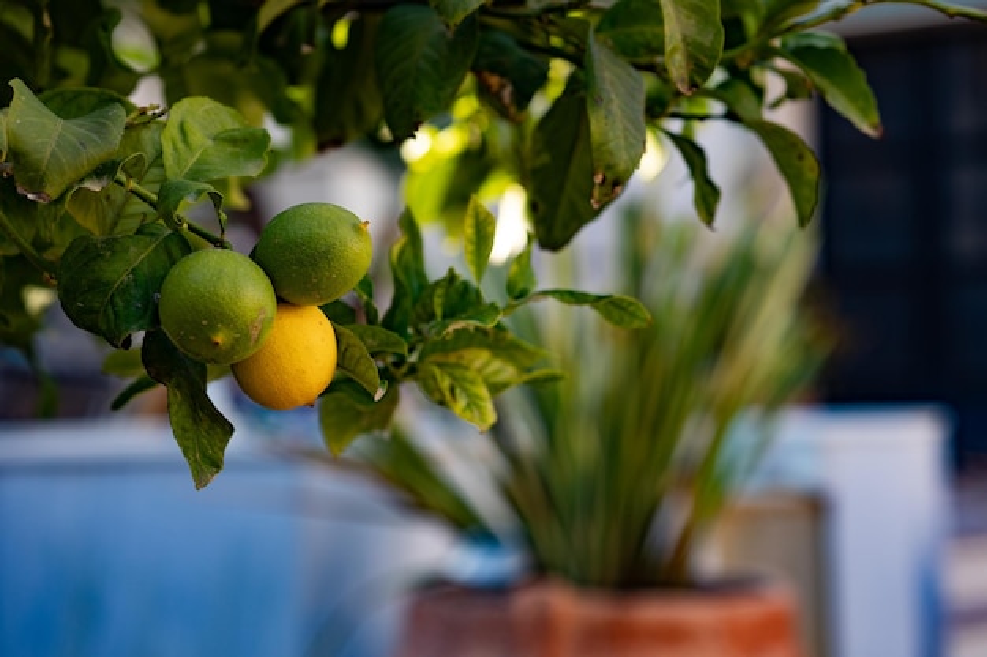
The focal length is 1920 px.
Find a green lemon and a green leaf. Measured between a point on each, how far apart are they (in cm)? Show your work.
Green lemon: pixel (314, 252), depth: about 101.3 cm
Green leaf: pixel (614, 120), depth: about 109.1 cm
Offset across the image: about 18.1 cm
Depth offset = 109.1 - 101.3 = 7.8 cm
Distance = sqrt(offset across the image^2 + depth offset^2) = sqrt(18.1^2 + 7.8^2) = 19.7 cm
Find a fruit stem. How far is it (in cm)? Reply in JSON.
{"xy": [177, 219], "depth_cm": 100.5}
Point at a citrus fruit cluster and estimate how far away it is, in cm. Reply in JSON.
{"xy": [270, 303], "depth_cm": 99.5}
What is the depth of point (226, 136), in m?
1.075
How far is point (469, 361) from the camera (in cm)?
118.4
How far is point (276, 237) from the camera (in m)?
1.018
